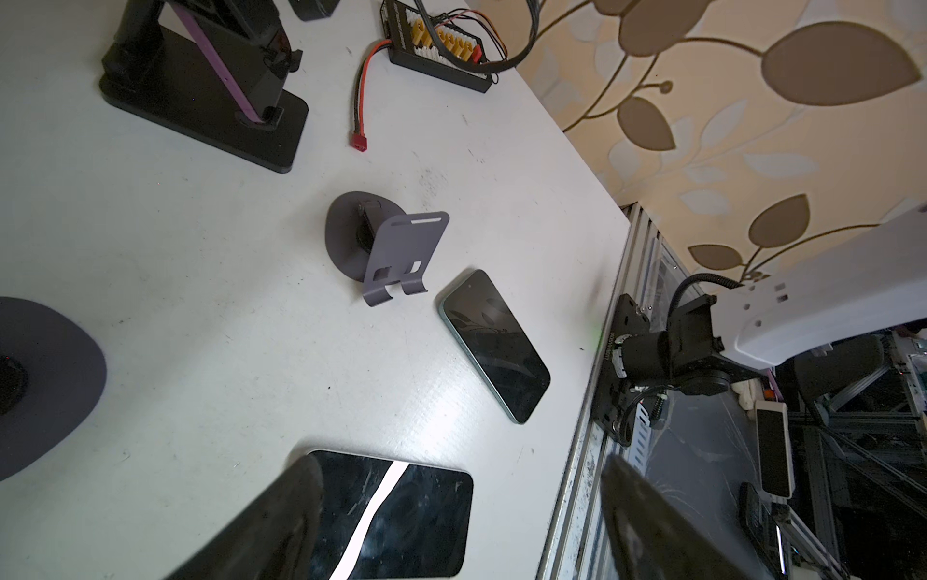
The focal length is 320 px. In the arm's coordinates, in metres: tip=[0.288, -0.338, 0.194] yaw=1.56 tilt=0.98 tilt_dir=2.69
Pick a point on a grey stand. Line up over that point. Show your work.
Grey stand: pixel (381, 242)
Spot straight below the gripper: (330, 451)
Error right in the picture: about 0.004 m
Error up in the picture: about 0.126 m
Picture right, in the arm's axes = (cos(yaw), sin(yaw)) = (cos(1.56), sin(1.56)) = (0.011, 1.000)
Picture up, in the arm's axes = (-sin(yaw), cos(yaw)) = (-1.000, 0.011)
Move = error right * picture right + error up * picture up = 0.004 * (0.011, 1.000) + 0.126 * (-1.000, 0.011) = (-0.126, 0.005) m
Goal = tip + move = (0.288, -0.338) + (-0.126, 0.005) = (0.162, -0.333) m
Length of the move = sqrt((-0.126)^2 + 0.005^2) = 0.126 m
Lined up already (within 0.02 m)? 0.126 >= 0.02, so no
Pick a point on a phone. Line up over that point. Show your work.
Phone: pixel (474, 311)
Spot straight below the gripper: (330, 451)
Error right in the picture: about 0.123 m
Error up in the picture: about 0.117 m
Picture right, in the arm's axes = (cos(yaw), sin(yaw)) = (cos(1.56), sin(1.56)) = (0.011, 1.000)
Picture up, in the arm's axes = (-sin(yaw), cos(yaw)) = (-1.000, 0.011)
Move = error right * picture right + error up * picture up = 0.123 * (0.011, 1.000) + 0.117 * (-1.000, 0.011) = (-0.116, 0.124) m
Goal = tip + move = (0.288, -0.338) + (-0.116, 0.124) = (0.172, -0.214) m
Length of the move = sqrt((-0.116)^2 + 0.124^2) = 0.170 m
Lined up already (within 0.02 m)? 0.170 >= 0.02, so no
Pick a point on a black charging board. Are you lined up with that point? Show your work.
Black charging board: pixel (394, 21)
Spot straight below the gripper: (330, 451)
Error right in the picture: about 0.004 m
Error up in the picture: about 0.403 m
Picture right, in the arm's axes = (cos(yaw), sin(yaw)) = (cos(1.56), sin(1.56)) = (0.011, 1.000)
Picture up, in the arm's axes = (-sin(yaw), cos(yaw)) = (-1.000, 0.011)
Move = error right * picture right + error up * picture up = 0.004 * (0.011, 1.000) + 0.403 * (-1.000, 0.011) = (-0.403, 0.008) m
Goal = tip + move = (0.288, -0.338) + (-0.403, 0.008) = (-0.115, -0.330) m
Length of the move = sqrt((-0.403)^2 + 0.008^2) = 0.403 m
Lined up (within 0.02 m)? 0.403 >= 0.02, so no
